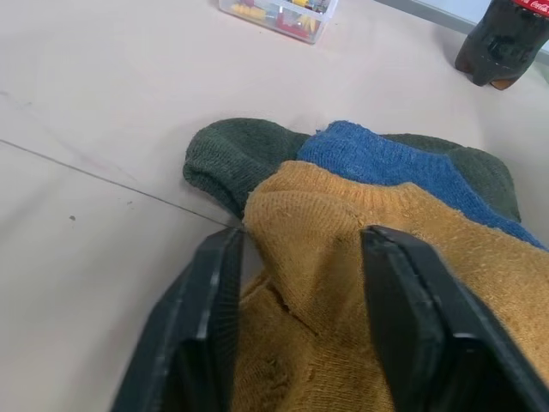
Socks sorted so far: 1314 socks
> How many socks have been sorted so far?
1314 socks
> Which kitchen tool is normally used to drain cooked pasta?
A colander
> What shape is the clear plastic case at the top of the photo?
The visible part of the case looks like a rectangular box with rounded corners.
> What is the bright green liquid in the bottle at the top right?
It isn't green; the liquid is dark, like cola.
> What's the depth to the spot seen at [222, 154]? (Unit: m) Format: JSON
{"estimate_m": 0.139}
> Are the camera and point [191, 169] less than 0.32 m apart? Format: JSON
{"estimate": true}
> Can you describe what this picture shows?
Two black gripper fingers reach toward a pile of mustard, blue and dark green knitted fabric on a pale surface, with a clear case of small colourful items and a bottle of dark drink behind.
> Need the farther of the blue sock seen at [387, 158] and the mustard sock seen at [326, 215] from the camera. Format: JSON
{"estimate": "blue sock"}
> which one closer to camera, point [162, 242] or point [488, 48]? Format: JSON
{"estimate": "point [162, 242]"}
